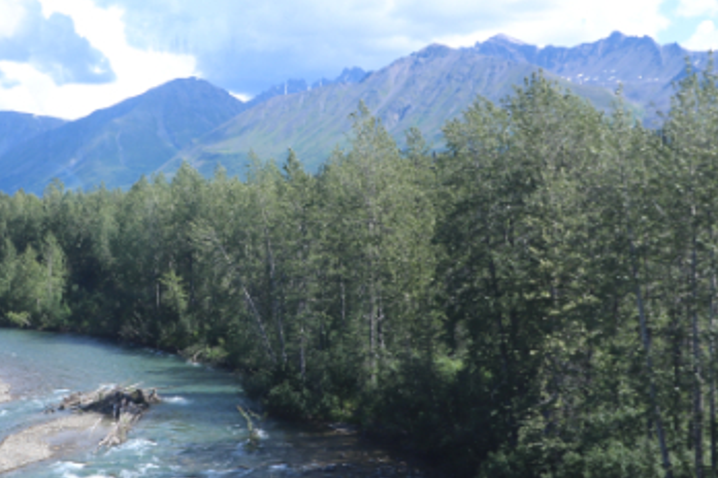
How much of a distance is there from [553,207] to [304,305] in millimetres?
22131

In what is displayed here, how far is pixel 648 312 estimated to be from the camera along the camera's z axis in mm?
27219

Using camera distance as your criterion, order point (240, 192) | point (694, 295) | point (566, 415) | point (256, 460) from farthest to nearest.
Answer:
1. point (240, 192)
2. point (256, 460)
3. point (566, 415)
4. point (694, 295)

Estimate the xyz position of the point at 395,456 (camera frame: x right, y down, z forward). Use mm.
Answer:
(1721, 11626, 39791)

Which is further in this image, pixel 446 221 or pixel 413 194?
pixel 413 194

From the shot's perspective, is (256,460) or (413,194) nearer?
(256,460)

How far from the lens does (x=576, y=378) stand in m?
31.5

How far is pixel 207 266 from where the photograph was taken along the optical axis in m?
76.0

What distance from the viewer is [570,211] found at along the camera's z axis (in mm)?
32010

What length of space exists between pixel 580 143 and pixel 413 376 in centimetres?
1579

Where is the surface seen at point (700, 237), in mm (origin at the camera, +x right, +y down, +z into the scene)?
(10095, -56, 23926)

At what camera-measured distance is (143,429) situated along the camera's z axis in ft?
147

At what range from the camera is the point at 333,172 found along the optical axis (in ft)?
167

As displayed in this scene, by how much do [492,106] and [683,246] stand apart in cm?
1362

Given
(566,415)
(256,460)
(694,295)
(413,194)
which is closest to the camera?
(694,295)

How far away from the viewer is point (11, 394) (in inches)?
2195

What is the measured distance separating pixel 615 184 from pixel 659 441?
9053 mm

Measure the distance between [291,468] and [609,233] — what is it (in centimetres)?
1981

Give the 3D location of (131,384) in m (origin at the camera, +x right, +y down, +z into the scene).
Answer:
(-18.47, 11.81, 56.54)

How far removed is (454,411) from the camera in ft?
128

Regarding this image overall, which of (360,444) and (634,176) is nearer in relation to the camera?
(634,176)

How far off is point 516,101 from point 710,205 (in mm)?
13387

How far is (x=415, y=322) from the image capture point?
139 feet
